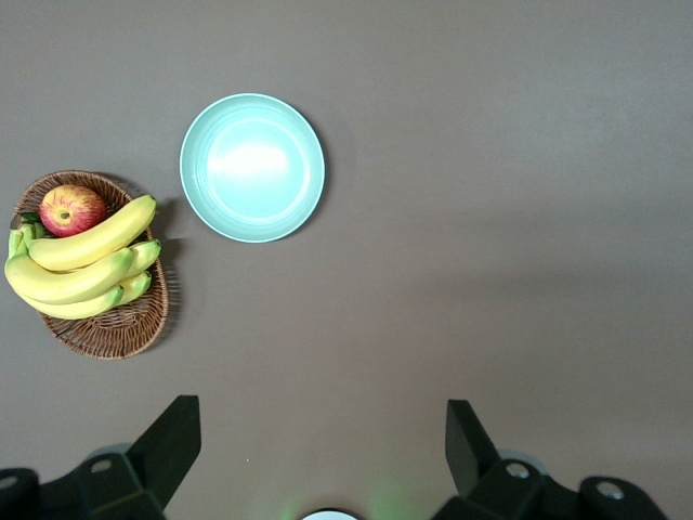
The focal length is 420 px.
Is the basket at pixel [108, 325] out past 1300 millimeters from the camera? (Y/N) N.
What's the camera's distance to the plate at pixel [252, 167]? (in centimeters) About 58.3 centimeters.
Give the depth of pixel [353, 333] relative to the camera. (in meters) About 0.636 meters.
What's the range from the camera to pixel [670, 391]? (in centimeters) About 63.7 centimeters.
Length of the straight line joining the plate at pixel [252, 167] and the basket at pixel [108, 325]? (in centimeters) About 33.5 centimeters.
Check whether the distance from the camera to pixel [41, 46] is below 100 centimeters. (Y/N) Y.
